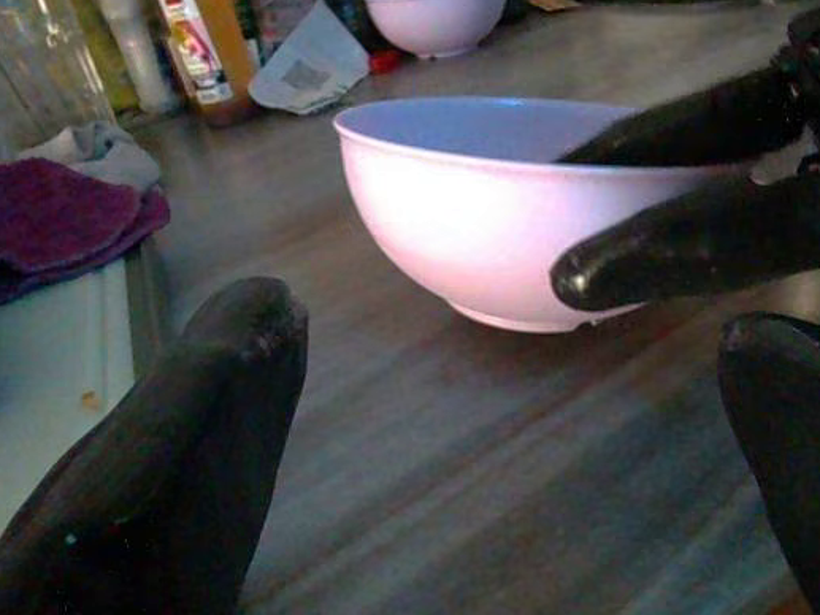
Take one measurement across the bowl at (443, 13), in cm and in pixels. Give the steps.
Real span ~ 11.9 cm
Edges: (375, 23), (504, 5)
Span in pixels = sqrt((504 - 375)**2 + (23 - 5)**2) = 130 px
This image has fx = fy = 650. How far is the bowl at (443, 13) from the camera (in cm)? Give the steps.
Depth = focal length * real span / span in pixels = 650 * 11.9 / 130 = 59.5 cm
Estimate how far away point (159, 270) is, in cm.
31.1
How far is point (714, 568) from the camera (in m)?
0.149
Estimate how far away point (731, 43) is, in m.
0.502
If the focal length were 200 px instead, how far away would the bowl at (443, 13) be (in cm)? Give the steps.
Depth = focal length * real span / span in pixels = 200 * 11.9 / 130 = 18.3 cm
